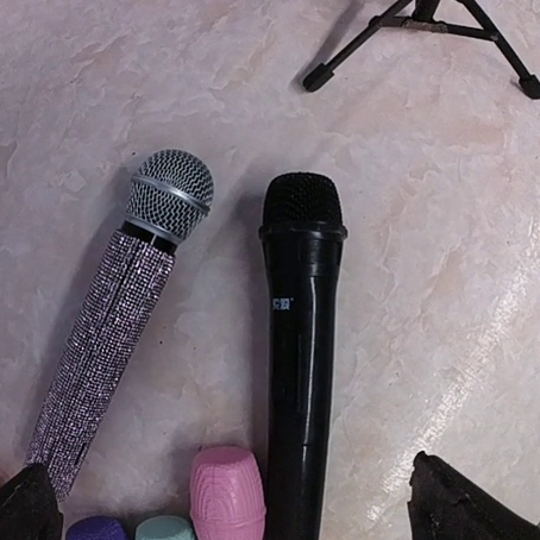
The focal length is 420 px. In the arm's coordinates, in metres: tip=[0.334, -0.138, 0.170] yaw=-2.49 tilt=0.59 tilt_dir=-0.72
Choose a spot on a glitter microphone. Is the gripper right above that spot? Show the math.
Glitter microphone: pixel (114, 339)
Spot straight below the gripper: (266, 392)
Error right in the image ≈ -0.083 m
Error up in the image ≈ 0.035 m
Image right, in the arm's axes = (cos(yaw), sin(yaw)) = (cos(-2.49), sin(-2.49)) = (-0.795, -0.606)
Image up, in the arm's axes = (-sin(yaw), cos(yaw)) = (0.606, -0.795)
Move = error right * image right + error up * image up = -0.083 * (-0.795, -0.606) + 0.035 * (0.606, -0.795) = (0.087, 0.022) m
Goal = tip + move = (0.334, -0.138) + (0.087, 0.022) = (0.421, -0.116) m
Length of the move = sqrt(0.087^2 + 0.022^2) = 0.090 m
Lined up (within 0.02 m)? 0.090 >= 0.02, so no
